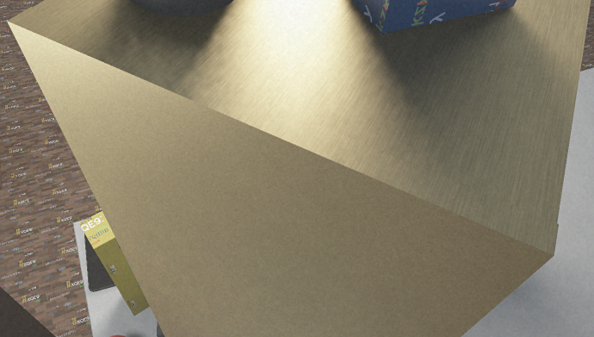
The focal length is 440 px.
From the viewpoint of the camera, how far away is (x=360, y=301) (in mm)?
294

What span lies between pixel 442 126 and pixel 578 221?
3.665ft

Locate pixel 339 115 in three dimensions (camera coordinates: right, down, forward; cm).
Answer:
(2.2, -2.7, 22.6)

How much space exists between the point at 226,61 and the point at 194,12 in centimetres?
4.8

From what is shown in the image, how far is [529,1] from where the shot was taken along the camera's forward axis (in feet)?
1.017

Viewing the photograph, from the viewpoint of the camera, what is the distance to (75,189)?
6.799ft

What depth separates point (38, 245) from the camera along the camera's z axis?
1.883m

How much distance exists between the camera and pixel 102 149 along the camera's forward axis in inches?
12.37

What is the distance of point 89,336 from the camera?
1.668 m

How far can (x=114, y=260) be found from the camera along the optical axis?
0.725 m

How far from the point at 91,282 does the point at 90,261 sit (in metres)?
0.049

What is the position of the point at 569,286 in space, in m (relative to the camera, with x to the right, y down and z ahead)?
(0.623, 0.270, 1.011)

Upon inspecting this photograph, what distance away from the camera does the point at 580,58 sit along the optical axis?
273 millimetres

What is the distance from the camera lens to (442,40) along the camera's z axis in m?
0.273

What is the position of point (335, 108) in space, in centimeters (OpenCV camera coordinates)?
(2.0, -3.1, 22.9)

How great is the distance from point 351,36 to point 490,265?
0.494 ft

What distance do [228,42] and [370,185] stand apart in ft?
0.393

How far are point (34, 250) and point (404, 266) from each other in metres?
2.024
